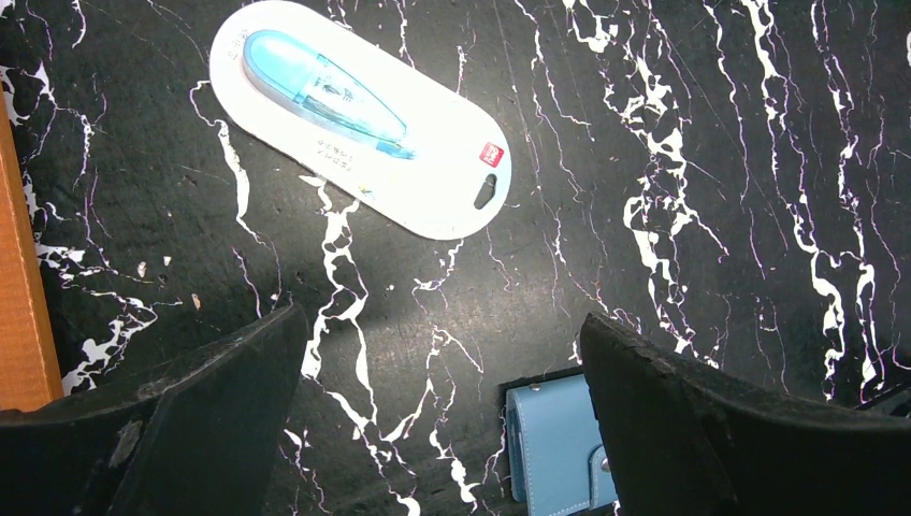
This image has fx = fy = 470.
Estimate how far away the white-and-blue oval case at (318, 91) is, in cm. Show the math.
True size: about 17.1 cm
Edges: (219, 31), (502, 204)
Size in the image = sqrt((502 - 219)^2 + (204 - 31)^2) = 332 px
Distance = focal length * true size / size in the image = 470 * 17.1 / 332 = 24.2 cm
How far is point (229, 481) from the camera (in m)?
0.10
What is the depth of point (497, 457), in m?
0.28
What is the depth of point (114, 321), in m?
0.22
